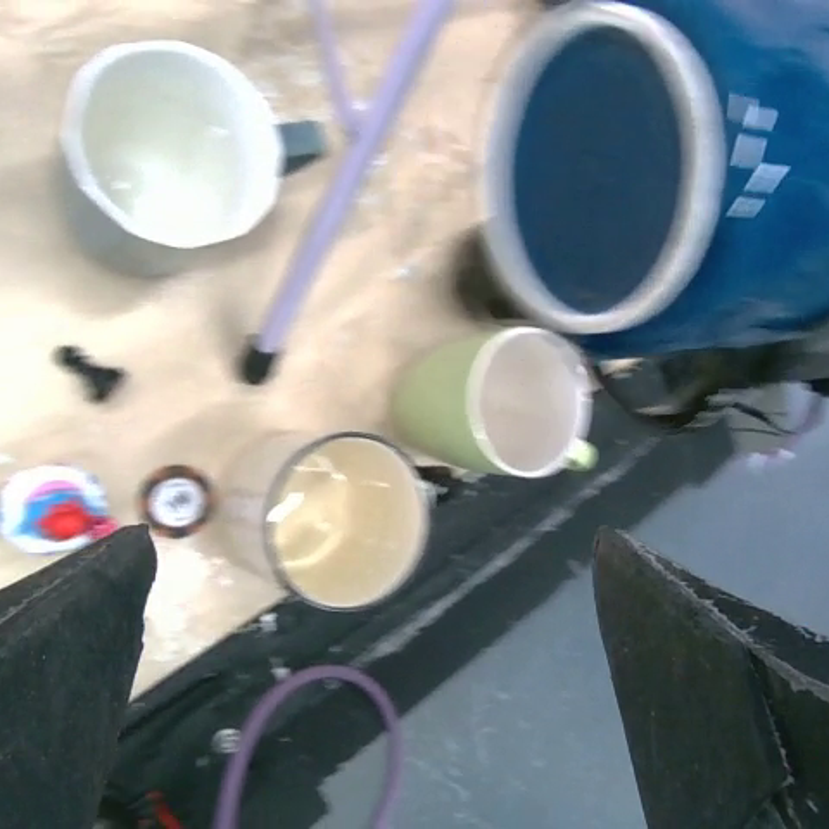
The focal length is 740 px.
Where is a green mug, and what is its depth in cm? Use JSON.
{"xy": [525, 392], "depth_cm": 44.0}
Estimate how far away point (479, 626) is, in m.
0.501
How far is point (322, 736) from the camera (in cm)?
44.2
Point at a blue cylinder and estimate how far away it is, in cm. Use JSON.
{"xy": [743, 145], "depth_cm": 14.6}
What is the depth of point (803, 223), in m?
0.157
